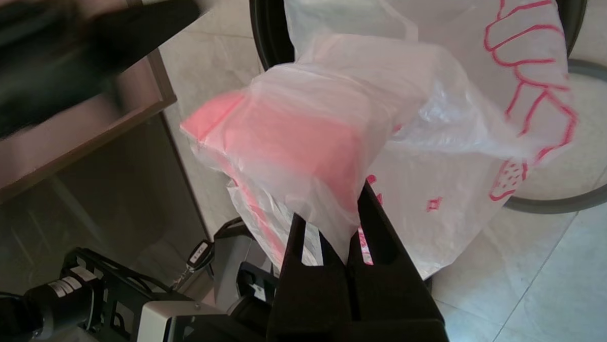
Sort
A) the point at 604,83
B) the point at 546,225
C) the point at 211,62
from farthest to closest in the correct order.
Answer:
1. the point at 211,62
2. the point at 546,225
3. the point at 604,83

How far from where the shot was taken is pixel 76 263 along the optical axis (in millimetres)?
621

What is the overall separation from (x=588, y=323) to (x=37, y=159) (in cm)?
114.9

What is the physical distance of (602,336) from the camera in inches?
25.03

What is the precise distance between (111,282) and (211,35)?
1.738 ft

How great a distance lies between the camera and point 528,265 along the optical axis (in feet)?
2.067

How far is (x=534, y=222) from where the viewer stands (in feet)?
1.888

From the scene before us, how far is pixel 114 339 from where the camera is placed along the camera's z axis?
23.22 inches

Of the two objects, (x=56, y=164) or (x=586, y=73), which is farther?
(x=56, y=164)

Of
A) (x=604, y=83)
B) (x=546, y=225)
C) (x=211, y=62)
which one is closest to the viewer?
(x=604, y=83)

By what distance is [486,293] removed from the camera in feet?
2.387

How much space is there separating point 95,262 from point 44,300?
0.090m

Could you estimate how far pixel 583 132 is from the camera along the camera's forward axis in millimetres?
462

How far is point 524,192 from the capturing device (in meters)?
0.557

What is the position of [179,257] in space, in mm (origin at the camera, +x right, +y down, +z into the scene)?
(-443, 306, 1162)

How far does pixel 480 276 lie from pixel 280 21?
0.674 m

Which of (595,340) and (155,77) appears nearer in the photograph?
(595,340)

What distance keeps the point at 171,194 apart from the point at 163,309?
0.586m

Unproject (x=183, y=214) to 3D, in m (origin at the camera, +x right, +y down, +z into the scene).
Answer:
(-0.411, 0.148, 1.119)

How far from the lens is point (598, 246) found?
542mm

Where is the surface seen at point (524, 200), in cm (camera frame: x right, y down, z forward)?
(38.1, 5.0, 56.1)

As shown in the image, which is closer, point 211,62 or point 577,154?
point 577,154

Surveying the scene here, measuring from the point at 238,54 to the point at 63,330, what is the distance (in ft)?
1.976
